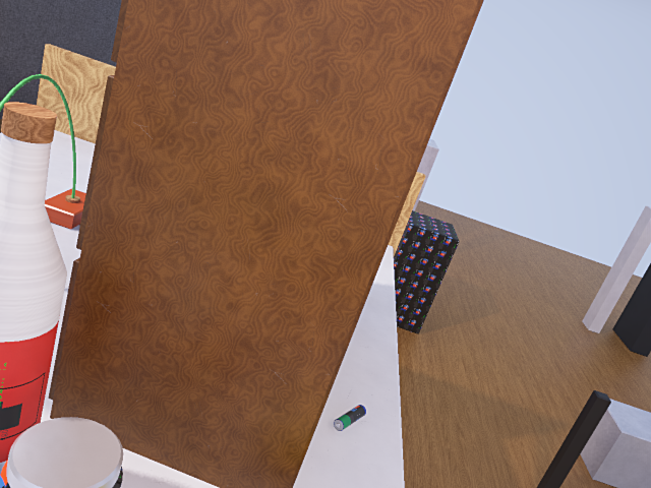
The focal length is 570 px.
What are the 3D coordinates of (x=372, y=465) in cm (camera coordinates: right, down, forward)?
(5.1, 24.0, 61.7)

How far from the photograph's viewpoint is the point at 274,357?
47.1cm

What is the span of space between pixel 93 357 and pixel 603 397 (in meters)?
1.549

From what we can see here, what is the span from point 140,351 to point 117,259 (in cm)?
8.4

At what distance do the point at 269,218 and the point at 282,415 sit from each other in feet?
0.572

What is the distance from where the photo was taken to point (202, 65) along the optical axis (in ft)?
1.345

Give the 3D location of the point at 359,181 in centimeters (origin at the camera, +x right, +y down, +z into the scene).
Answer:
(2.5, -4.6, 41.5)

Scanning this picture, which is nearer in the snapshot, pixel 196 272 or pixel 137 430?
pixel 196 272

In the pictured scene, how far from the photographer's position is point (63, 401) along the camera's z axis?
0.524 meters

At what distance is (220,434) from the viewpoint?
504 millimetres

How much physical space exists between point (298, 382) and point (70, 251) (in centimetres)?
51.0

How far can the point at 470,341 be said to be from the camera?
8.956 feet

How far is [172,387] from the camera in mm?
498

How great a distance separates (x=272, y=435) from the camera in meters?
0.495

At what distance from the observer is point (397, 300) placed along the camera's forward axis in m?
2.566

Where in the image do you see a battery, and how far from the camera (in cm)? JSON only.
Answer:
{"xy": [350, 417], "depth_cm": 65.9}

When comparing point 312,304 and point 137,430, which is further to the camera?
point 137,430

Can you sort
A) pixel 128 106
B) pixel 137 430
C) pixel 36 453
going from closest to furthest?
pixel 36 453
pixel 128 106
pixel 137 430
